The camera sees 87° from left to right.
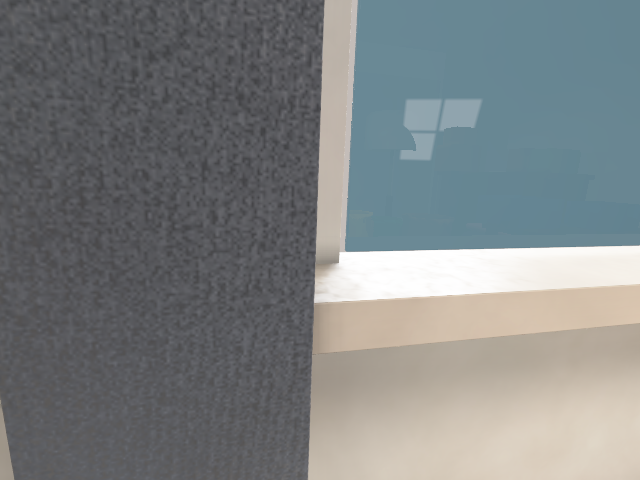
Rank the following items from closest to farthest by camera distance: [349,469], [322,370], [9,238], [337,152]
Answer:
[9,238], [337,152], [322,370], [349,469]

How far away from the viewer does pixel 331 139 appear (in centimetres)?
47.2

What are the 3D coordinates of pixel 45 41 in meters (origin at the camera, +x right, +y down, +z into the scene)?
(-0.190, -0.138, 0.232)

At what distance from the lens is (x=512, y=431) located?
2.681 feet

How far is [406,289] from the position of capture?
0.41m

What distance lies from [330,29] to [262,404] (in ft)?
1.51

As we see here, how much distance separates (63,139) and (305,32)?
20.1 cm

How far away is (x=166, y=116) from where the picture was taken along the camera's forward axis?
259 mm

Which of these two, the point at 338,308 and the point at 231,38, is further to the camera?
the point at 338,308

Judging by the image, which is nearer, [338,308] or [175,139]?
[175,139]

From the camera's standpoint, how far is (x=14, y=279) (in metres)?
0.26

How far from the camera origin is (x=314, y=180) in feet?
0.97

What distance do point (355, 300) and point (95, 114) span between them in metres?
0.28

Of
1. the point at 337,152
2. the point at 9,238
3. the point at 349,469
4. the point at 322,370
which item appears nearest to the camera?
the point at 9,238

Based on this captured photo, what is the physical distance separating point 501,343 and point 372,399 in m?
0.32

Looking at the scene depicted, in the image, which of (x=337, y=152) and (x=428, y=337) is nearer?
(x=428, y=337)

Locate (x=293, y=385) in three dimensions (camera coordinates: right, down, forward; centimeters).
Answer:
(-2.6, 14.4, 33.2)

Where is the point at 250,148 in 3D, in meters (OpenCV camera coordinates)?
(-0.058, -0.076, 0.278)

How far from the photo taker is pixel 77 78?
24.1 cm

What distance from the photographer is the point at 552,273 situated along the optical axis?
1.641 ft

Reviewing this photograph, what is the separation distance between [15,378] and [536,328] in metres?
0.55

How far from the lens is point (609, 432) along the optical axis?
90.6 centimetres

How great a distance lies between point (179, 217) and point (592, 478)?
4.208ft
